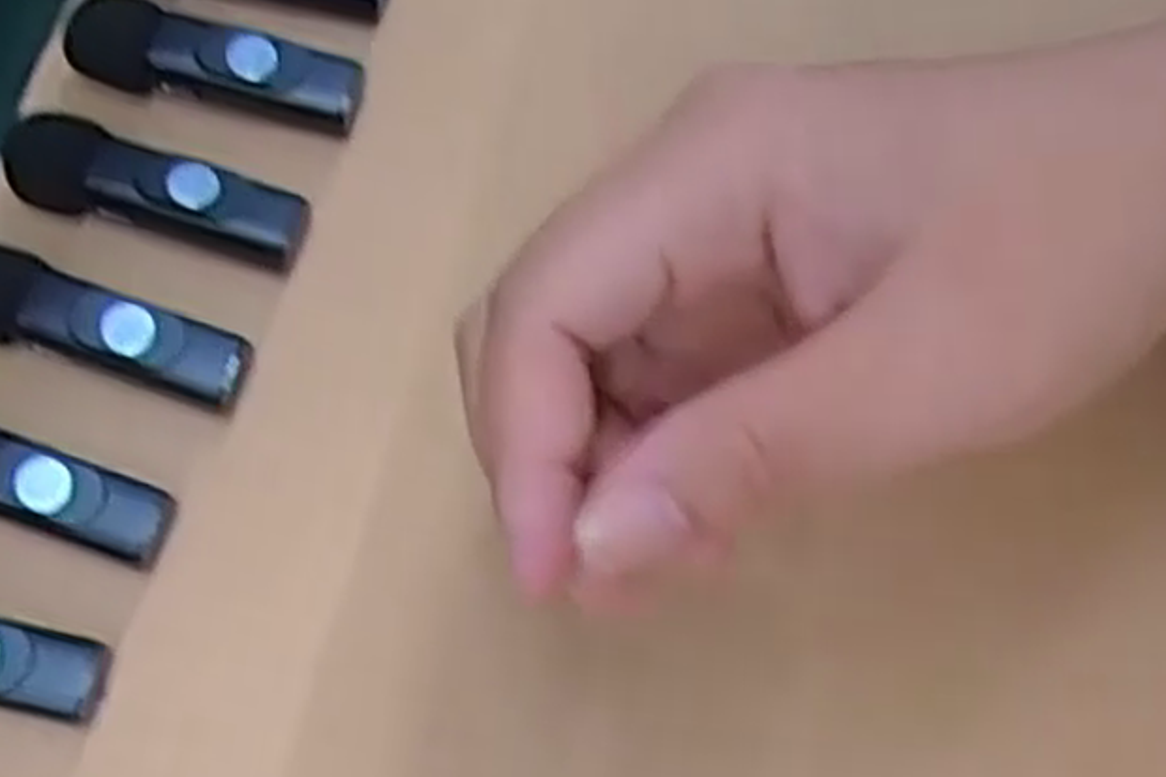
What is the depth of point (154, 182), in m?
0.297
